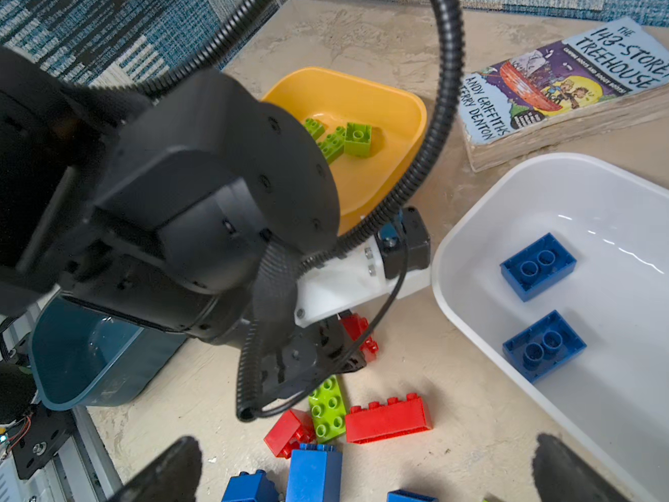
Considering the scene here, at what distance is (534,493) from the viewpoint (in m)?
0.22

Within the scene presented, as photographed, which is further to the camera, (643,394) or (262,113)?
(643,394)

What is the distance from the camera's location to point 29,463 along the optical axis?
16.51 inches

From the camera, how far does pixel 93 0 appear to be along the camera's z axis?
0.63m

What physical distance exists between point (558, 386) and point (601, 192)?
5.87 inches

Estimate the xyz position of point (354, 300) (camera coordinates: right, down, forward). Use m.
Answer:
(0.013, 0.029, 0.209)

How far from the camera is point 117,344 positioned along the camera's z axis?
0.47m

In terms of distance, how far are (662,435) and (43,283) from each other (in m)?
0.36

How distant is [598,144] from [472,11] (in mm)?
302

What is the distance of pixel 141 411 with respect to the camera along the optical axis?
0.40m

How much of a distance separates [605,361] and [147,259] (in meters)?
0.31

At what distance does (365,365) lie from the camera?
1.017 feet

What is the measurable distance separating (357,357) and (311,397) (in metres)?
0.06

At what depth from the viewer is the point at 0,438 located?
451 mm

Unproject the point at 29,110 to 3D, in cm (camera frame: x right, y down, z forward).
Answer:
(-11.1, -4.8, 14.0)

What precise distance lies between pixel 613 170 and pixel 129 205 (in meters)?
0.31

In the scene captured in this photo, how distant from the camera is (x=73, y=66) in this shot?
641 millimetres

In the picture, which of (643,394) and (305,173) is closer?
(305,173)

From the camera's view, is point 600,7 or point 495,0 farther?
point 495,0

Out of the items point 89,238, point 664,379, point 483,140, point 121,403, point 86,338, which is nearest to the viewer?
point 89,238

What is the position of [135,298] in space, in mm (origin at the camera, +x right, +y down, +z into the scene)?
(-88, 21, 164)

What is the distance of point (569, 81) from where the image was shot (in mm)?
341

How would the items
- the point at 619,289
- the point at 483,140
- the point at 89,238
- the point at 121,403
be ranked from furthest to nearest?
the point at 121,403 > the point at 483,140 > the point at 619,289 > the point at 89,238
